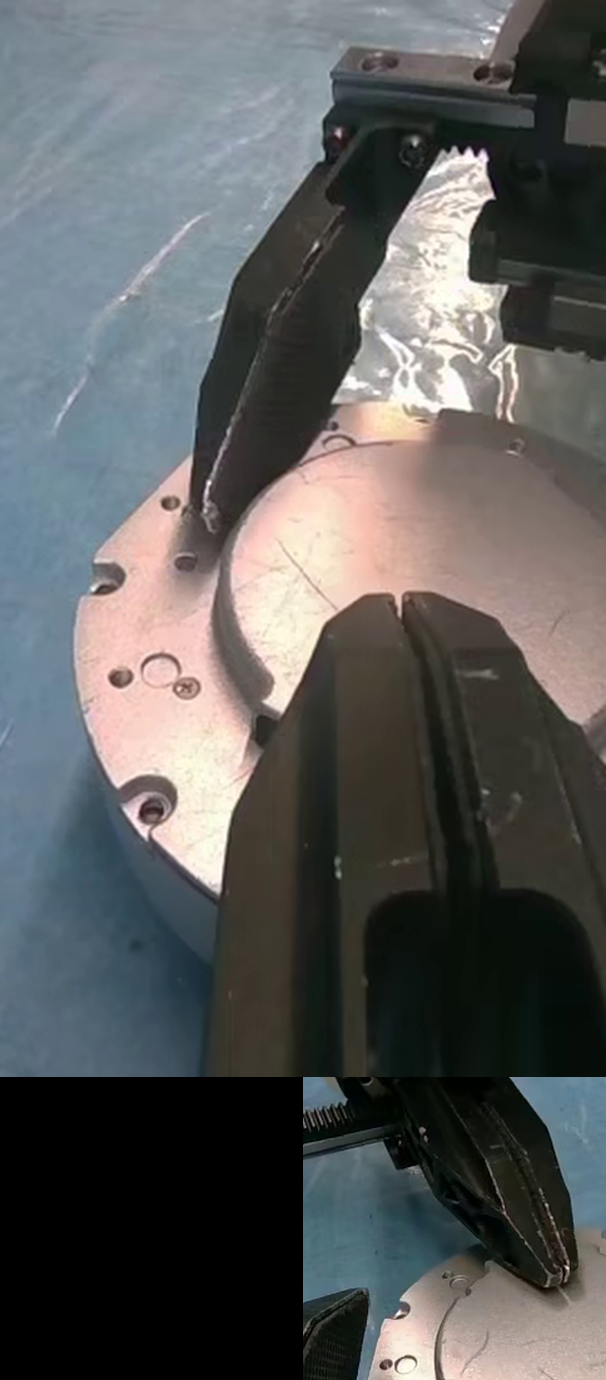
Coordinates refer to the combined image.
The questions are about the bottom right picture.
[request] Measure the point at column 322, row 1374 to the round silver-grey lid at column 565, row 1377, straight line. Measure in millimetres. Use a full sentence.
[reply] The straight-line distance between the point at column 322, row 1374 and the round silver-grey lid at column 565, row 1377 is 45 millimetres.
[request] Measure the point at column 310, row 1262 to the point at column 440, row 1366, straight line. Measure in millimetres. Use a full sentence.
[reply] The straight-line distance between the point at column 310, row 1262 and the point at column 440, row 1366 is 123 millimetres.
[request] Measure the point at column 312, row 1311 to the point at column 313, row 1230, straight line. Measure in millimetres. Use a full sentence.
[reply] The straight-line distance between the point at column 312, row 1311 and the point at column 313, row 1230 is 145 millimetres.
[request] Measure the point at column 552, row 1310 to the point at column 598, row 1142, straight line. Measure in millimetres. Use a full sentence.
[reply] The straight-line distance between the point at column 552, row 1310 and the point at column 598, row 1142 is 159 millimetres.
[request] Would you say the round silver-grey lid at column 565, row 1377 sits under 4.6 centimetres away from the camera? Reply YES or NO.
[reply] NO
